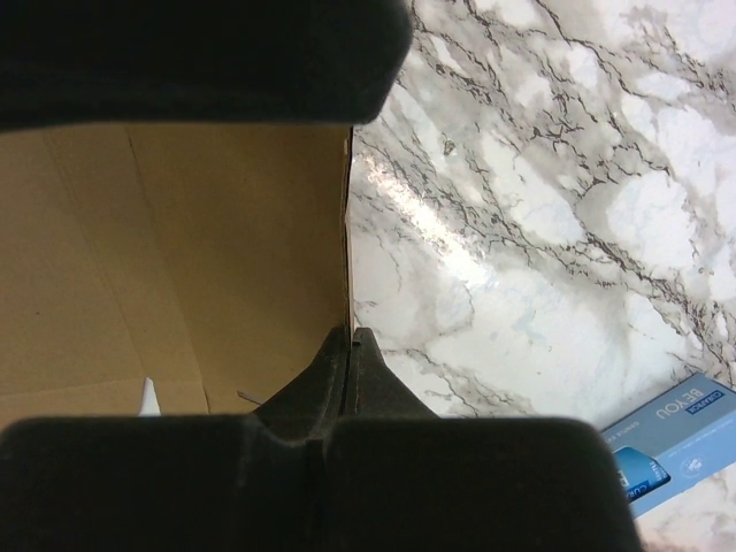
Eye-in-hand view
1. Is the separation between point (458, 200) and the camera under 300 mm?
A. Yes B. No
A
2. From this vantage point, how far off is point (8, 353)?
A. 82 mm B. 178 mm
B
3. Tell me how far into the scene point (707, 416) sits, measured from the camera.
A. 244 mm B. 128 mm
A
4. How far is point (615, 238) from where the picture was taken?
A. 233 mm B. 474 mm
A
